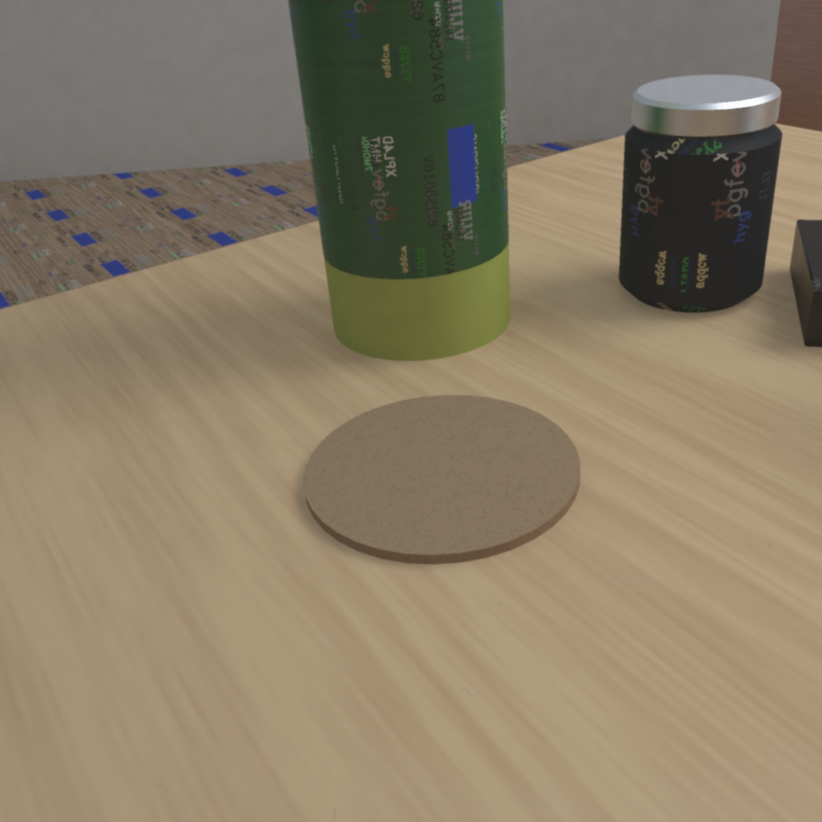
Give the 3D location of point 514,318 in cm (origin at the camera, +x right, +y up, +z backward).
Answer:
(5.1, 4.5, -43.2)

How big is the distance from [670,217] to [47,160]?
3.544 meters

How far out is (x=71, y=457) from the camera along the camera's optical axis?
0.355 m

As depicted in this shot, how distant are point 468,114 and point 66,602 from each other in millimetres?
235

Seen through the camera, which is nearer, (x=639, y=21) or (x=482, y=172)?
(x=482, y=172)

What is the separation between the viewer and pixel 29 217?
3062 mm

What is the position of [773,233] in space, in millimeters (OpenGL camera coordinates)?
(205, 100, -499)

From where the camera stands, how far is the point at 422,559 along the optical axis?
0.923 ft

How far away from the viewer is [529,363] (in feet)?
1.284

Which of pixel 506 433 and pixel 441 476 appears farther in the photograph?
pixel 506 433

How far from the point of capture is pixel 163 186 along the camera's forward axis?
3264 millimetres

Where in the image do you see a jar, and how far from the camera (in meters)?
(699, 191), 0.386 meters

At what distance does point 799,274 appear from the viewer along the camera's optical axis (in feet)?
1.367

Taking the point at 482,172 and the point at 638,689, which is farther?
the point at 482,172

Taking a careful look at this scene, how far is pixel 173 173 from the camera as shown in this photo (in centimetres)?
340.0

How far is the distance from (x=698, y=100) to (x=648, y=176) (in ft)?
0.121

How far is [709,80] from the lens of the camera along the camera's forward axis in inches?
16.05

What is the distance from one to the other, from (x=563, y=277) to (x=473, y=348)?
0.093 meters
